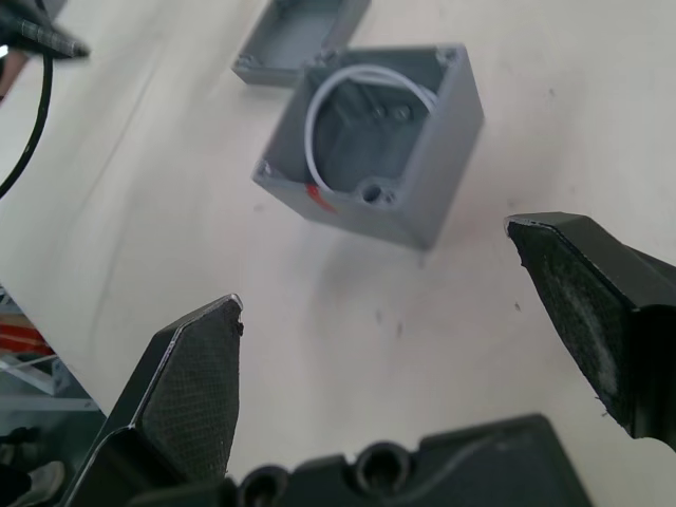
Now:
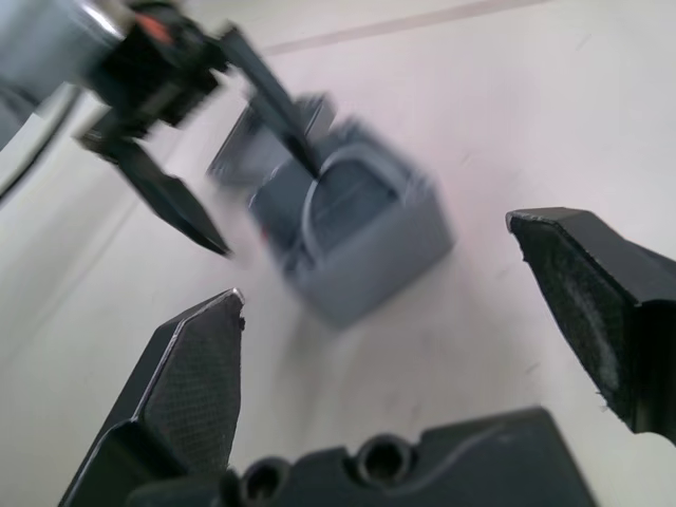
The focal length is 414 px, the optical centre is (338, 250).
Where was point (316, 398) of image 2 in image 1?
[326, 310]
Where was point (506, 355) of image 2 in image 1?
[514, 300]
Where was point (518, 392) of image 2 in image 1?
[516, 337]
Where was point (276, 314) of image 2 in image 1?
[305, 228]
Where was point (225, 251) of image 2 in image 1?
moved
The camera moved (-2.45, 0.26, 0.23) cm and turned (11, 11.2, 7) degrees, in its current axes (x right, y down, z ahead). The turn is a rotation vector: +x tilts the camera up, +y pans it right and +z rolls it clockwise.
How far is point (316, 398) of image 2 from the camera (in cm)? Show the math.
Match in image 1: (326, 310)
Lens distortion: small
Corrected for the turn = (326, 310) rotated by (-11, -11.2, -7) degrees = (254, 403)
Shift in x = 254 − 316 = -62 px
Pixels from centre = 254 − 338 = -84 px
Depth = (focal length × move right − pixels from centre × move ahead) ÷ shift = (414 × (-2.45) − (-84) × 0.23) ÷ (-62) = (-1014.3 − (-19.32)) ÷ (-62) = -994.98 ÷ (-62) = 16.0 cm
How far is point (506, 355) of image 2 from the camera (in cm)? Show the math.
Match in image 1: (514, 300)
Lens distortion: small
Corrected for the turn = (514, 300) rotated by (-11, -11.2, -7) degrees = (439, 361)
Shift in x = 439 − 506 = -67 px
Pixels from centre = 439 − 338 = 101 px
Depth = (focal length × move right − pixels from centre × move ahead) ÷ shift = (414 × (-2.45) − 101 × 0.23) ÷ (-67) = (-1014.3 − 23.23) ÷ (-67) = -1037.53 ÷ (-67) = 15.5 cm
